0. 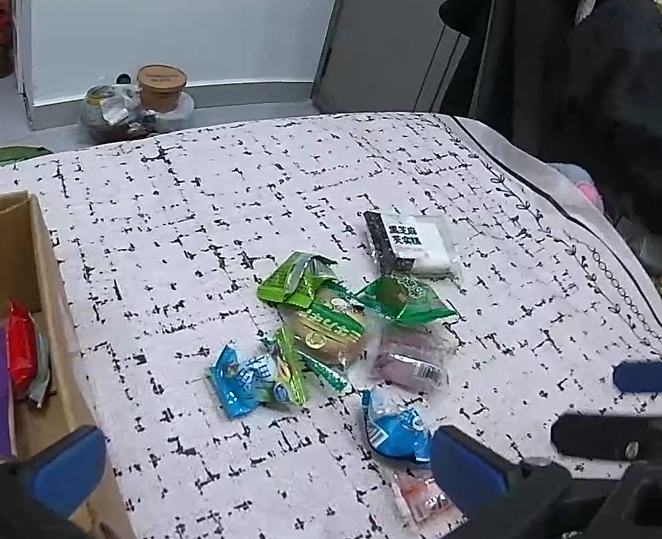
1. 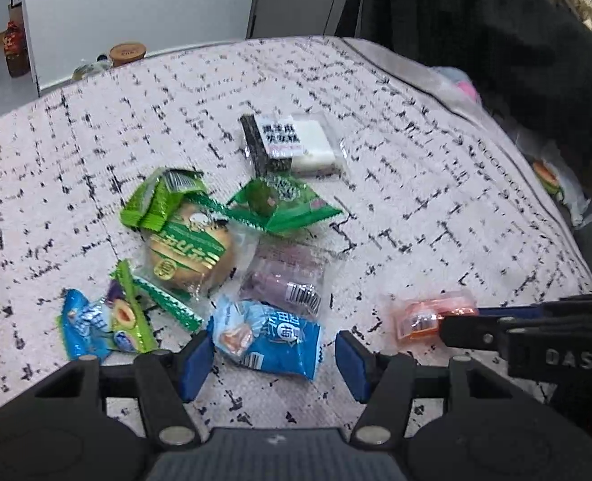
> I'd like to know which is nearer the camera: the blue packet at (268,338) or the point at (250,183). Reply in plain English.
Out of the blue packet at (268,338) and the point at (250,183), closest to the camera is the blue packet at (268,338).
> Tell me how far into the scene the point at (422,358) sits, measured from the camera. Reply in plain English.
Seen from the camera, the point at (422,358) lies at a depth of 19.1 centimeters.
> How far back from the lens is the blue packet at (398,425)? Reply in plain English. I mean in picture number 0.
From the look of it, the blue packet at (398,425) is 28.4 centimeters from the camera.
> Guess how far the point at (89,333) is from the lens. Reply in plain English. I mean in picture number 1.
The range from the camera to the point at (89,333) is 14.1 centimeters.
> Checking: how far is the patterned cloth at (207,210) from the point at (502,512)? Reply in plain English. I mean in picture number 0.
The vector from the patterned cloth at (207,210) to the point at (502,512) has a length of 38.0 centimeters.
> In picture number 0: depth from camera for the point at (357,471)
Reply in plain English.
The distance between the lens and the point at (357,471) is 28.3 centimeters.
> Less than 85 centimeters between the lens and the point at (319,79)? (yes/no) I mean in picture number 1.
Yes.
